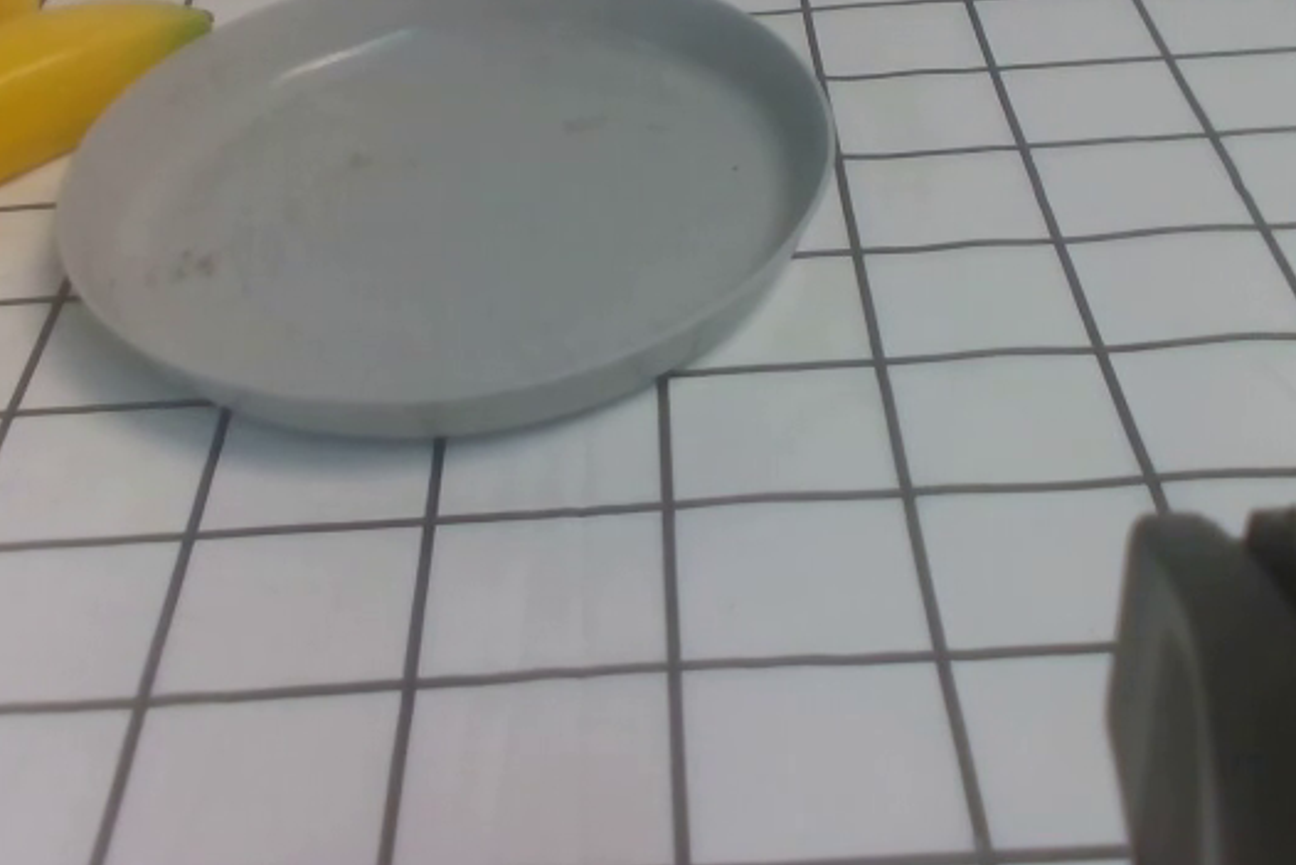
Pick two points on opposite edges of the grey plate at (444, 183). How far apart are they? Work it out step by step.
Actual size ≈ 18.8 cm
Edge pixels: (54, 214), (827, 189)
Size in the image = √((827 - 54)² + (214 - 189)²) = 773 px
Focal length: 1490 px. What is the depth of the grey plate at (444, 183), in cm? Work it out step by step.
Depth = focal length × actual size / size in the image = 1490 × 18.8 / 773 = 36.2 cm
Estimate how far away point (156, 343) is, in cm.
34.7
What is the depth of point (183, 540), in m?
0.306
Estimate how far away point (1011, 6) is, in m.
0.455
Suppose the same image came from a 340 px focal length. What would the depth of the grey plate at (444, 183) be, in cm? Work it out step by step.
Depth = focal length × actual size / size in the image = 340 × 18.8 / 773 = 8.3 cm
